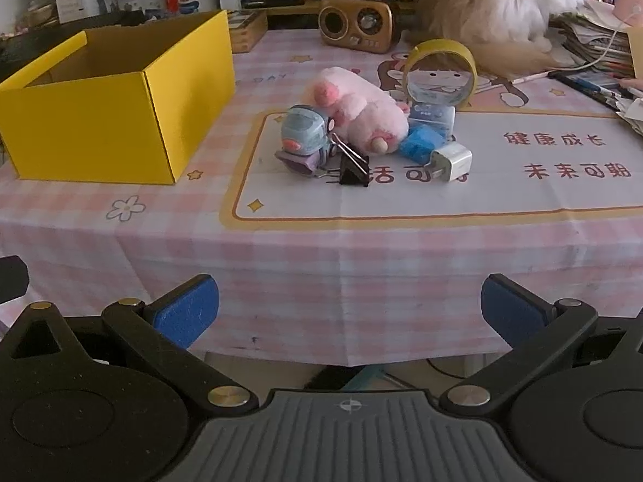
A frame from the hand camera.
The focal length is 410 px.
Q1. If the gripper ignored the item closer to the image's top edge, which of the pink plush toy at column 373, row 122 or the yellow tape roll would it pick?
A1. The pink plush toy.

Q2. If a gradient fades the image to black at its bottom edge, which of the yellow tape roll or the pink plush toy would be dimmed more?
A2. The pink plush toy.

